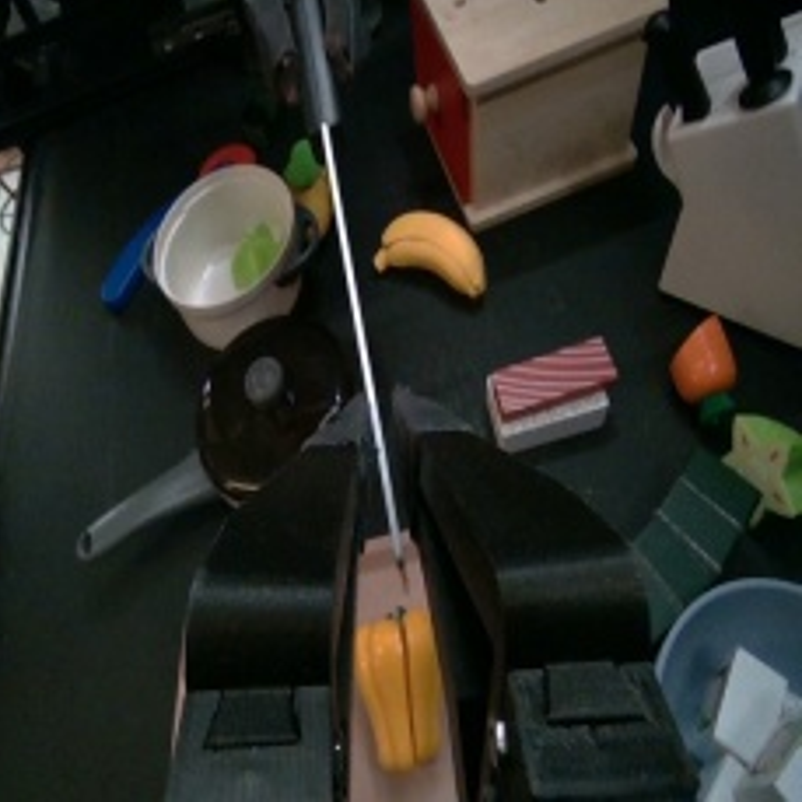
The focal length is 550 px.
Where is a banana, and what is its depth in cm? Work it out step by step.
Pixel: (436, 246)
Opposite edges: (382, 234), (486, 266)
Size in pixels = √((486 - 382)² + (266 - 234)²) = 109 px
True size ≈ 8.2 cm
Distance = focal length · true size / size in pixels = 550 · 8.2 / 109 = 41.4 cm
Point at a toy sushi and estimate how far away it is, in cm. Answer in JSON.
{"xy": [548, 379], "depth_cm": 34.3}
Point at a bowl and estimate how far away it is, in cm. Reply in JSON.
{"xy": [239, 250], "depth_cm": 44.8}
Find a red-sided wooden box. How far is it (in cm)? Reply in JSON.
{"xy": [541, 64], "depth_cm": 36.5}
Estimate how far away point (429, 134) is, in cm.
52.0
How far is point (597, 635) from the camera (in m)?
0.071
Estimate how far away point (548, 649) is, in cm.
7.1
